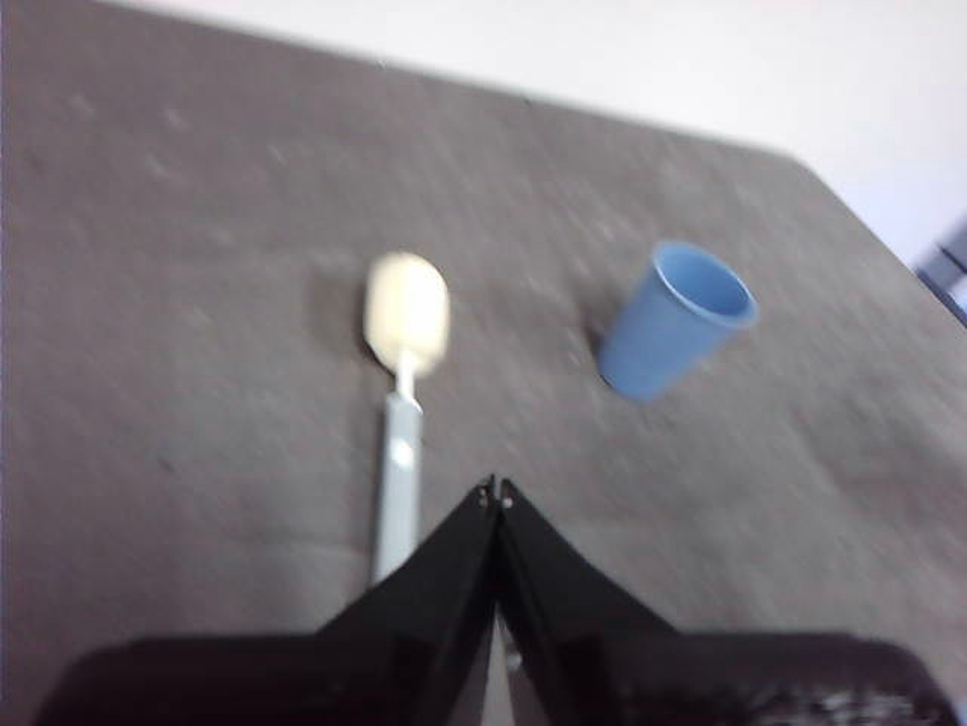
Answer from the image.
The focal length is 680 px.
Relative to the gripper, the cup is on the right.
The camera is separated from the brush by 42.7 centimetres.
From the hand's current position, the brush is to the left.
